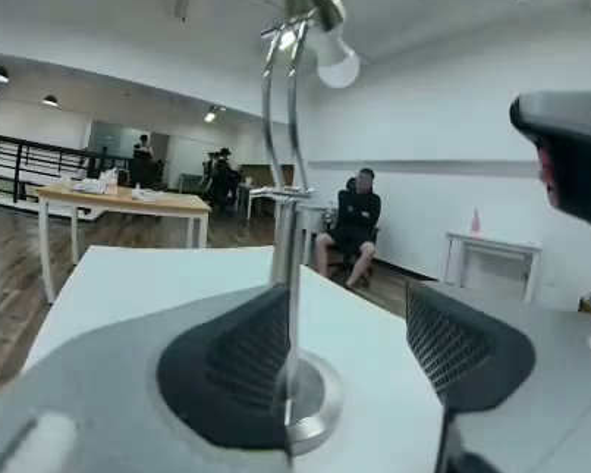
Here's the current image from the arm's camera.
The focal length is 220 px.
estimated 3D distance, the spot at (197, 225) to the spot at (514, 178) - 15.2 ft
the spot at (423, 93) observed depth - 6.6 ft
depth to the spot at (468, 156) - 5.7 ft
